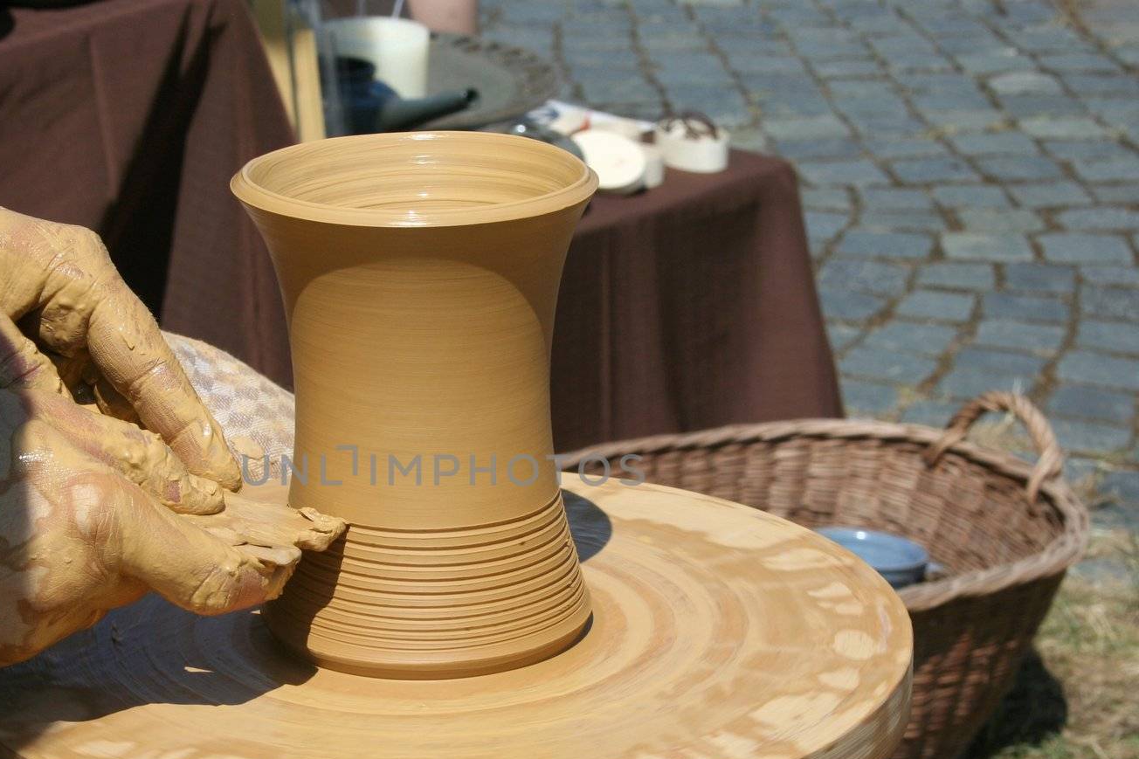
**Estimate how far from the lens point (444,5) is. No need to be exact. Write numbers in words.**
Two hundred thirty-five centimetres.

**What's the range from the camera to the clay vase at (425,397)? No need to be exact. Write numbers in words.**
One hundred one centimetres.

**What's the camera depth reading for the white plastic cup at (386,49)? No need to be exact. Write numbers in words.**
One hundred seventy-seven centimetres.

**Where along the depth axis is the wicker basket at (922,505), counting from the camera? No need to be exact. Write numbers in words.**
One hundred sixty-six centimetres.

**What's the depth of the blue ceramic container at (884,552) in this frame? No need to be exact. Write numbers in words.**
One hundred fifty-nine centimetres.

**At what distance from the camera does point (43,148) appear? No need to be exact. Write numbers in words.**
One hundred fifty-seven centimetres.

